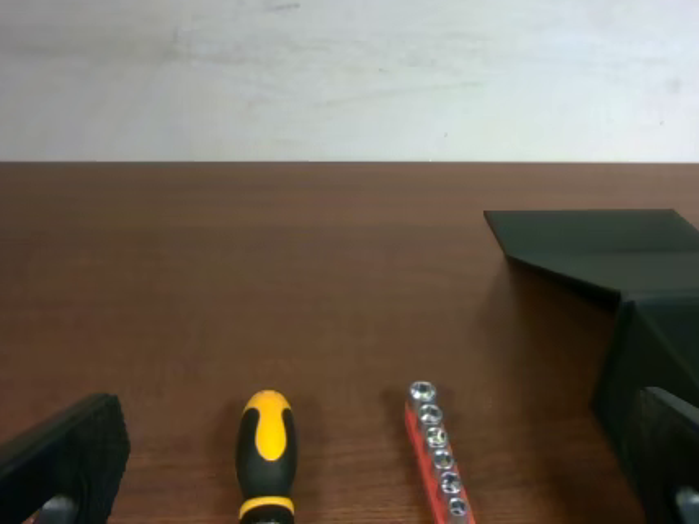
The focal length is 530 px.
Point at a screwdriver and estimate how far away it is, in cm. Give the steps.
Position in the image: (265, 459)
Opposite edges: (235, 457), (296, 457)
Apparent size = 296 - 235 = 61 px
Physical size ~ 2.9 cm
Distance = focal length * physical size / apparent size = 530 * 2.9 / 61 = 25.2 cm
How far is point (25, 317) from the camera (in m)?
0.365
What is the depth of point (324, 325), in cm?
37.3
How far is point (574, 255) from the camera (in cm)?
46.6
